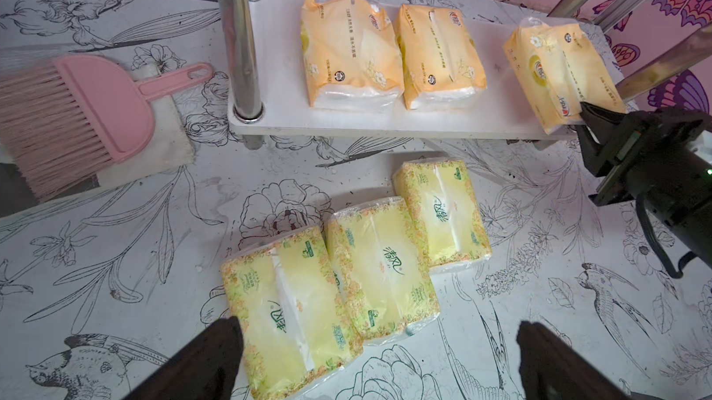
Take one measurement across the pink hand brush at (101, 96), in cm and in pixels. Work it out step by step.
Actual size ≈ 11.8 cm
Edges: (80, 55), (131, 156)
Apparent size = √((131 − 80)² + (156 − 55)²) = 113 px
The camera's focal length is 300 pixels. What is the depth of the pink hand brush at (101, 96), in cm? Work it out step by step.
Depth = focal length × actual size ÷ apparent size = 300 × 11.8 ÷ 113 = 31.3 cm
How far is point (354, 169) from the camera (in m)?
0.388
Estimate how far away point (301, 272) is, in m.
0.279
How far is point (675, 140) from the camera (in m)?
0.250
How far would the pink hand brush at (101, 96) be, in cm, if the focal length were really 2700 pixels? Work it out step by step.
Depth = focal length × actual size ÷ apparent size = 2700 × 11.8 ÷ 113 = 281.9 cm
